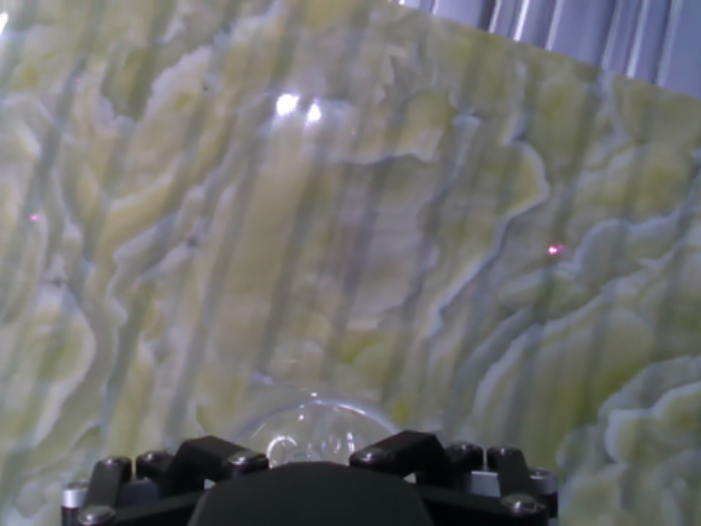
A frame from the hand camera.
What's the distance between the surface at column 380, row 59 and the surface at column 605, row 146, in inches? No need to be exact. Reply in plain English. My estimate is 6 inches.
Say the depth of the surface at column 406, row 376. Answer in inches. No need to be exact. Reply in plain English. Roughly 16 inches from the viewpoint.
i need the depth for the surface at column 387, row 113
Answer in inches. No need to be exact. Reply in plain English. Depth: 17 inches.
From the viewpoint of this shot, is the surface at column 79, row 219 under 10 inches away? no
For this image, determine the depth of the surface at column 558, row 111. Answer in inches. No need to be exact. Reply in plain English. The depth is 17 inches.
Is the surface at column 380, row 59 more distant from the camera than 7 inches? yes
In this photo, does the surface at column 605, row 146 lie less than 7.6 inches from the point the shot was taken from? no
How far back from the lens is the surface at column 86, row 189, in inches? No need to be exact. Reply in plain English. Somewhere near 16 inches.
